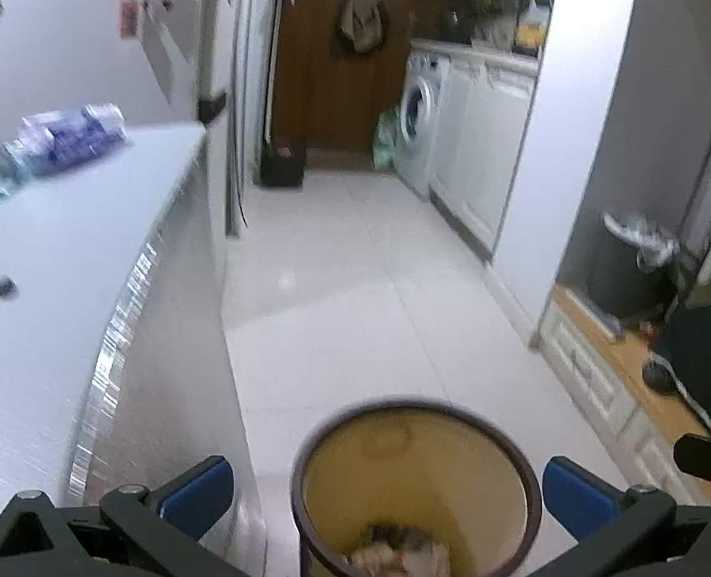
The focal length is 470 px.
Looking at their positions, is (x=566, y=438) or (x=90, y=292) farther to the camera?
(x=566, y=438)

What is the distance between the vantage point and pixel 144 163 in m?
0.423

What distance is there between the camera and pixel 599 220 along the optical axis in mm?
1266

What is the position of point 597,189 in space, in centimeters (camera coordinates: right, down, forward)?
(69.4, -30.9, 121.8)

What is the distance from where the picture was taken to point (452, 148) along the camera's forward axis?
2.242 meters

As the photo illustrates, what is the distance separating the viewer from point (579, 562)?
0.062m

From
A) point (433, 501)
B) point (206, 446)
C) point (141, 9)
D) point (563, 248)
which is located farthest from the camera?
point (563, 248)

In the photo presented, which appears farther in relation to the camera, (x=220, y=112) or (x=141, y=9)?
(x=220, y=112)

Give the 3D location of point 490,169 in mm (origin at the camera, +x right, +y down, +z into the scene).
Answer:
(555, -513, 1876)

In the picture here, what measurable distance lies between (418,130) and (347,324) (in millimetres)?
1536

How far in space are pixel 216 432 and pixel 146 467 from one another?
0.249 m

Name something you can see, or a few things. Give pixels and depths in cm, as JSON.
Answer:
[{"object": "white tiled floor", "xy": [364, 296], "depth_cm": 167.9}, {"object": "blue-printed plastic bag", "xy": [72, 135], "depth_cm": 41.5}]

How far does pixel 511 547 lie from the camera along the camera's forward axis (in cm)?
39.2

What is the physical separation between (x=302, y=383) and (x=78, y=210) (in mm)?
996

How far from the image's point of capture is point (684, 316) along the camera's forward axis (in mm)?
954

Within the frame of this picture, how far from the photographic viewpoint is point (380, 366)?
135.6cm

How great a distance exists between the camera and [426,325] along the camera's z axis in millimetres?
1567

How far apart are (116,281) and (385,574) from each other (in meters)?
0.469
